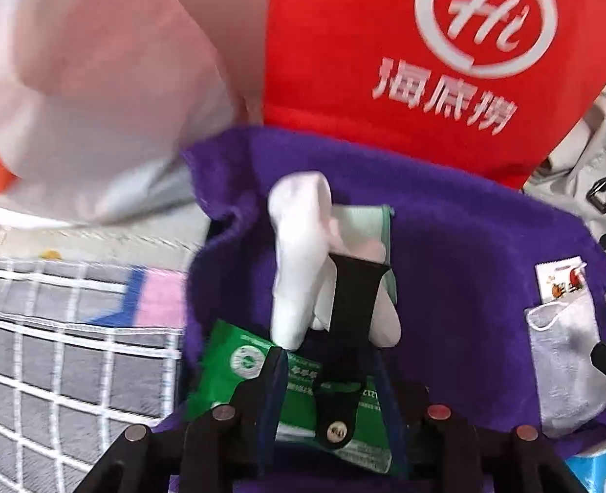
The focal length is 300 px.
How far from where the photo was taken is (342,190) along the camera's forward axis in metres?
0.203

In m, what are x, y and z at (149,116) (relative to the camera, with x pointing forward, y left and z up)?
(0.132, 0.081, 0.069)

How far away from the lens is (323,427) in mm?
123

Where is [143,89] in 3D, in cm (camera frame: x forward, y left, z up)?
(11.9, 8.0, 7.9)

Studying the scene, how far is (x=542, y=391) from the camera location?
15.1 cm

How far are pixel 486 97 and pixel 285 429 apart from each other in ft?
0.725

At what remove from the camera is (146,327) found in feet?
0.510

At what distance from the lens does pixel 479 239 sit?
0.210 metres

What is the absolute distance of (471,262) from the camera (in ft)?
0.654

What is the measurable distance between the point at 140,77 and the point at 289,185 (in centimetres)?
10.2

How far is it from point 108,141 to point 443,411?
178mm

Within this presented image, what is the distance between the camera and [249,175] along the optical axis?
185 millimetres

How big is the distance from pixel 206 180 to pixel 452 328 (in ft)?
0.574

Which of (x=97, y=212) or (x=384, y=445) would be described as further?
(x=97, y=212)

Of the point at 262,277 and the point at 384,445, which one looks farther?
the point at 262,277

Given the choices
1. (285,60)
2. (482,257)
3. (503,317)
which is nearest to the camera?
(285,60)

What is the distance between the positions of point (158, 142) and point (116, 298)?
96 millimetres

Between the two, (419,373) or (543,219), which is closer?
(419,373)

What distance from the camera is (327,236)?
0.435 feet

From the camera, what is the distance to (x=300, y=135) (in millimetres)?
193

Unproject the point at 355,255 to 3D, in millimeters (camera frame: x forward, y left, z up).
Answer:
(154, -27, -4)

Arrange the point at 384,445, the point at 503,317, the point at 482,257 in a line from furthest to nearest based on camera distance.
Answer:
the point at 482,257
the point at 503,317
the point at 384,445

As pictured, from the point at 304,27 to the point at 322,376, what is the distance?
0.182 metres
